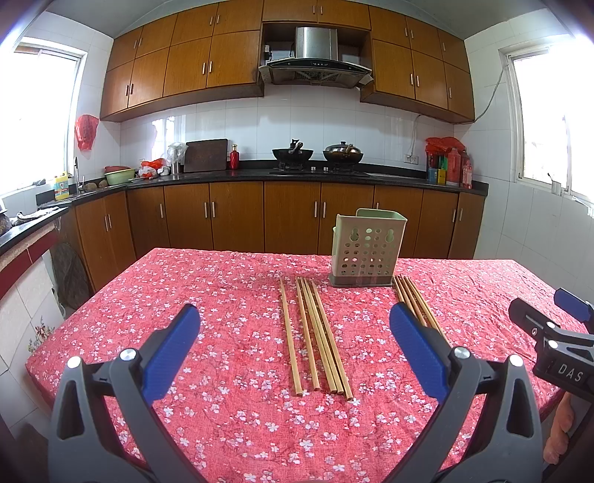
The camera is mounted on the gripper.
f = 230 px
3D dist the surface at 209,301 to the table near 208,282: 7.0 cm.
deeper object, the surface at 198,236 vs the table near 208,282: The surface at 198,236.
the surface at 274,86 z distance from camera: 169.3 cm.
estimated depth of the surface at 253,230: 155.2 cm.
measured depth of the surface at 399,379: 22.0 cm.
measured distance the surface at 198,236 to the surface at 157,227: 35.7 cm.
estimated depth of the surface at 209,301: 36.6 cm.
